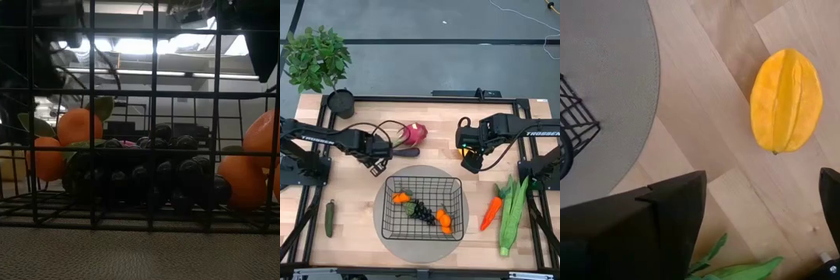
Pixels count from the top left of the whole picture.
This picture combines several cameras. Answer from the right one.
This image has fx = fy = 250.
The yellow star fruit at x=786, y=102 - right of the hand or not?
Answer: Yes
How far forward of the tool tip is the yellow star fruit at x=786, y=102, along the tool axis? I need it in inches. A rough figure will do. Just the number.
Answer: 5
